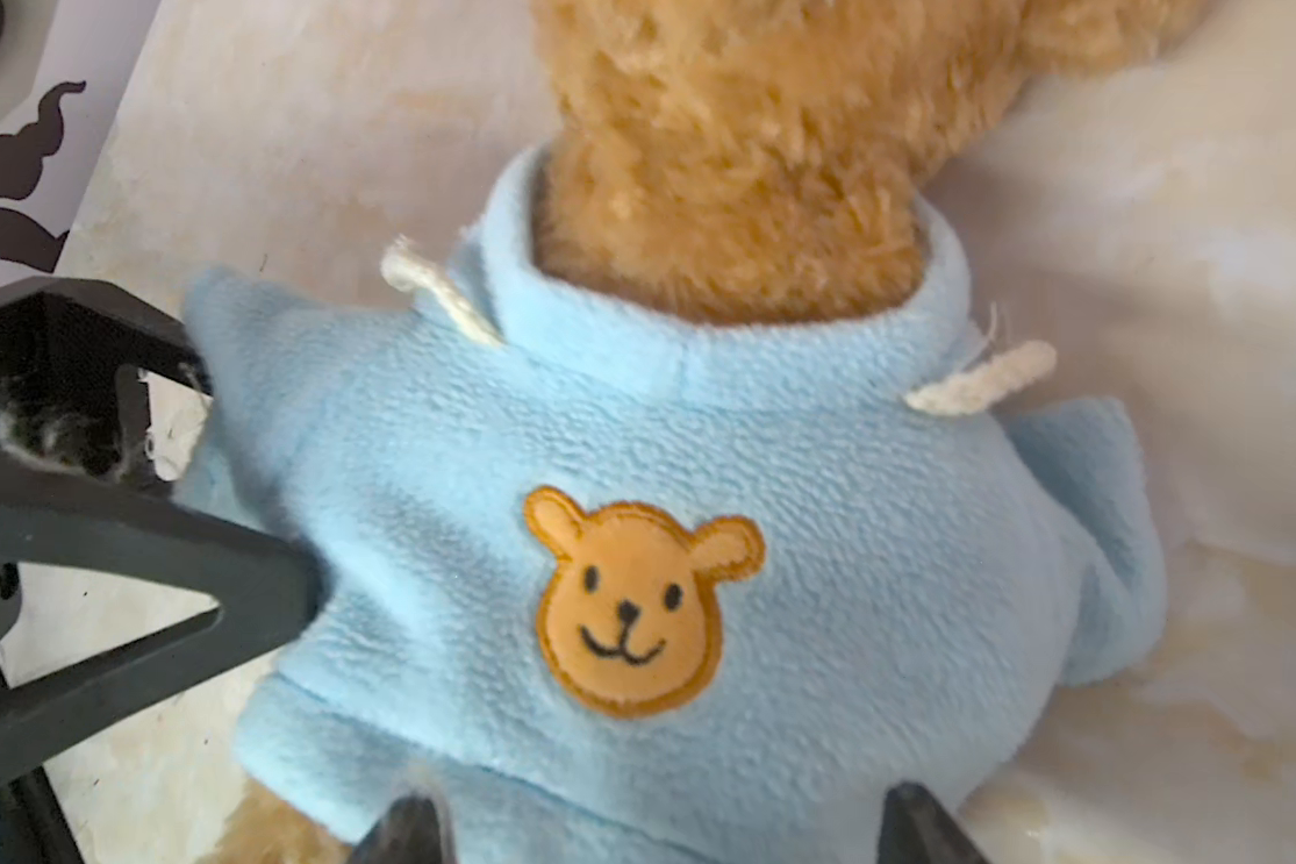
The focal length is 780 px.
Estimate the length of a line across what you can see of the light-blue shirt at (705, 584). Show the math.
Physical size: about 16.8 cm
Edge pixels: (247, 521), (1148, 646)
Size in the image = sqrt((1148 - 247)^2 + (646 - 521)^2) = 910 px
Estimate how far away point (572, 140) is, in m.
0.144
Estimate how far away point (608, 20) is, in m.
0.121
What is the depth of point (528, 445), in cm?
13.3
